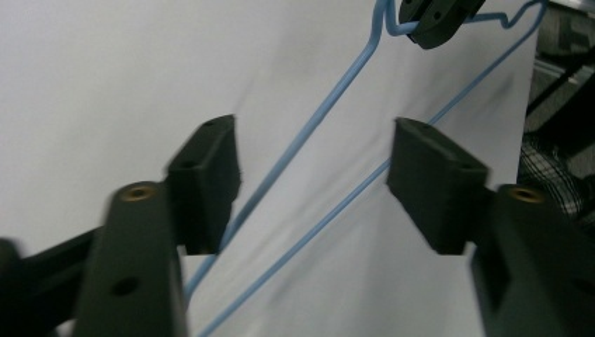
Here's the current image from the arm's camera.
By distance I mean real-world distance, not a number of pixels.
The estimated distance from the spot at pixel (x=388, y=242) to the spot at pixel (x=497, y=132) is 0.137 metres.
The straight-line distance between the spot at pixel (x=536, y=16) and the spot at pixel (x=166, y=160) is 0.380 metres.
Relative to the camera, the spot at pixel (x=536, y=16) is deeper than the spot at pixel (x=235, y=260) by 0.110 metres.
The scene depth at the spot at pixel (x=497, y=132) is 0.251 metres.
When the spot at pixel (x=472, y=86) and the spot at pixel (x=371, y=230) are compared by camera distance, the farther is the spot at pixel (x=472, y=86).
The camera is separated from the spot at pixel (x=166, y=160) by 0.218 metres.
